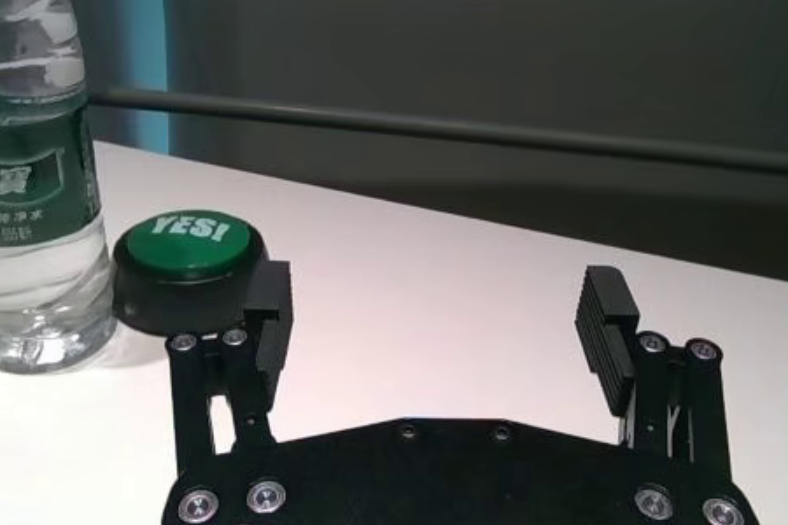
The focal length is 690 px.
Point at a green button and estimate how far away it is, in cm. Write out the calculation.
Pixel: (182, 244)
Endpoints: (126, 244), (249, 244)
Span in the image = 249 - 126 = 123 px
True span ≈ 5.9 cm
Distance from the camera = focal length × true span / span in the image = 690 × 5.9 / 123 = 33.1 cm
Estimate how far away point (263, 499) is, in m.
0.102
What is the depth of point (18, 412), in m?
0.277
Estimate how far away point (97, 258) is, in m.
0.289
